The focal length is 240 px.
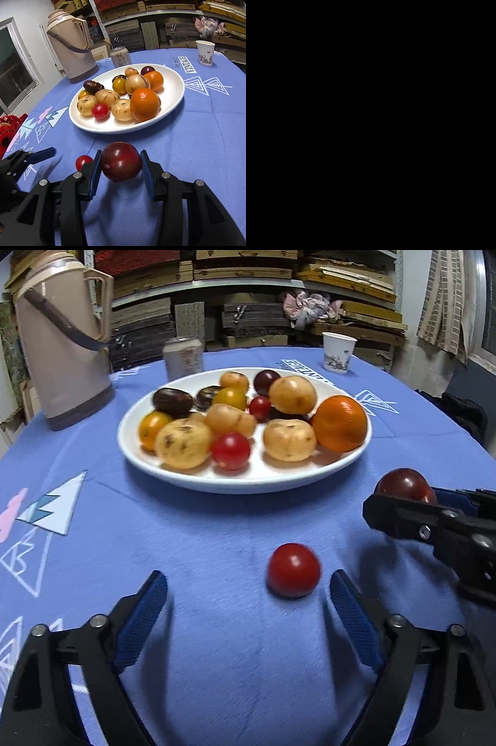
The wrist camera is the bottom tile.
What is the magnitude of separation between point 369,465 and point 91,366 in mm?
453

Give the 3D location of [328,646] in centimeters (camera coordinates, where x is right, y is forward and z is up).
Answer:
(4.5, 10.5, -8.2)

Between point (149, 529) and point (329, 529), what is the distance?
13.3 cm

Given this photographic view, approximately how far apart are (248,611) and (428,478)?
225 mm

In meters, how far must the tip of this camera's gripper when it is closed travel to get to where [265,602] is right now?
0.02

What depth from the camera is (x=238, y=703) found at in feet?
0.28

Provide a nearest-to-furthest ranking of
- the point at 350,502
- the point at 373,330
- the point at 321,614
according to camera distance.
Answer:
1. the point at 321,614
2. the point at 350,502
3. the point at 373,330

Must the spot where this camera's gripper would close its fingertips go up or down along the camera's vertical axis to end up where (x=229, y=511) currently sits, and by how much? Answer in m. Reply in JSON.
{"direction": "up", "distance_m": 0.031}

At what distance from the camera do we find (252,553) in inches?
5.91

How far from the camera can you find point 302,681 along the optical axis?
0.305 feet

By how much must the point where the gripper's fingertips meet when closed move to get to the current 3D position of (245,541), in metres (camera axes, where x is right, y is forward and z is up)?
(-0.002, 0.028, 0.012)

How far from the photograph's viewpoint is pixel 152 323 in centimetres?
94.4

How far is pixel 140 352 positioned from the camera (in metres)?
1.05

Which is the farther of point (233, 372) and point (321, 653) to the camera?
point (233, 372)

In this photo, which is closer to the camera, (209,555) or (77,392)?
(209,555)

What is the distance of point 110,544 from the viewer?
15.5 centimetres

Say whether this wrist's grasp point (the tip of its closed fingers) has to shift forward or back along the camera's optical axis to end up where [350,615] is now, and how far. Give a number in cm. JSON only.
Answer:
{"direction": "back", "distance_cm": 4.3}

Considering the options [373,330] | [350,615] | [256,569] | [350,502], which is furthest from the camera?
[373,330]

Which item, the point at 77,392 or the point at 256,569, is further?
the point at 77,392

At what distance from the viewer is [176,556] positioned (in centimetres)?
14.9

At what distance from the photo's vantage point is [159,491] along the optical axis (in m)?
0.19

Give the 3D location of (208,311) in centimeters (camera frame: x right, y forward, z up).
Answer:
(-27.3, 123.6, 130.3)

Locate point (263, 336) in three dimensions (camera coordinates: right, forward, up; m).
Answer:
(0.086, 1.131, 0.937)

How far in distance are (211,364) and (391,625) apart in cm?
53.1

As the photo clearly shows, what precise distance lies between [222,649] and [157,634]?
0.04 m

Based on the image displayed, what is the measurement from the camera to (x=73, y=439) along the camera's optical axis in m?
0.28

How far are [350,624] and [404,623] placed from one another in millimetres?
27
